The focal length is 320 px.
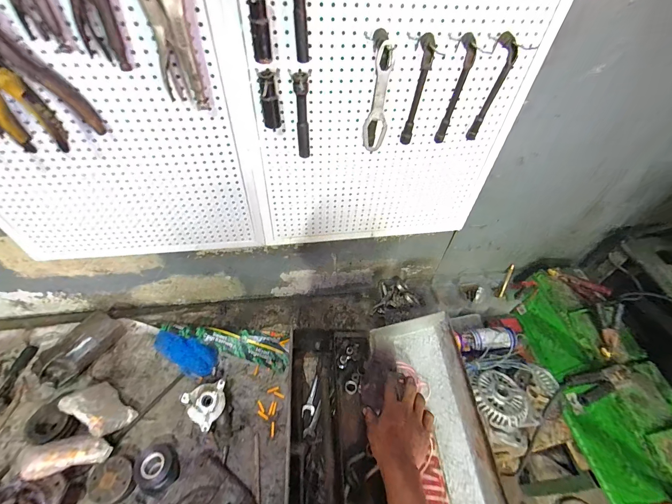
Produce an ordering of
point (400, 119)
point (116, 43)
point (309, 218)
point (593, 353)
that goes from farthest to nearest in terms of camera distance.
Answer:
point (593, 353) > point (309, 218) > point (400, 119) > point (116, 43)

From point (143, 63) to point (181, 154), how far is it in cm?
14.4

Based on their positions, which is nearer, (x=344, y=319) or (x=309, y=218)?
(x=309, y=218)

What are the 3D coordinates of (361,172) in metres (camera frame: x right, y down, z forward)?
(0.051, -0.159, 0.641)

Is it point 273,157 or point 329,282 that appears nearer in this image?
point 273,157

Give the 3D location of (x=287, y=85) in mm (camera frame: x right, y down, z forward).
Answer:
(-76, -260, 498)

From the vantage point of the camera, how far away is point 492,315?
3.408ft

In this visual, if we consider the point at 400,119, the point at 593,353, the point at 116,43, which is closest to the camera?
the point at 116,43

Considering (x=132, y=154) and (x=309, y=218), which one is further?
(x=309, y=218)

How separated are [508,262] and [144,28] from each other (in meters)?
1.080

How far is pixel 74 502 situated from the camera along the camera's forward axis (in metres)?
0.642

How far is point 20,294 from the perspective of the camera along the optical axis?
84.8cm

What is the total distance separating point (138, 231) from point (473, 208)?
777 millimetres

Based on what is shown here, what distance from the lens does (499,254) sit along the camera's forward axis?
0.989 m

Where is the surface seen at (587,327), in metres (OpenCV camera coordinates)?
(0.705, 0.212, 0.891)

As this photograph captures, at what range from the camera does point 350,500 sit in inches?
22.94

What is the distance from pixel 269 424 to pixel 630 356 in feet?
3.300

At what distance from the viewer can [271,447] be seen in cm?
71.3

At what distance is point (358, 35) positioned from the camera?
18.07 inches

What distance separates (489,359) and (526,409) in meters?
0.132

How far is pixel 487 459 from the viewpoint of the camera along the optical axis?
569 mm

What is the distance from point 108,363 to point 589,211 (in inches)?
54.05

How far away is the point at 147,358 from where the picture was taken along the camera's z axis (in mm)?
833
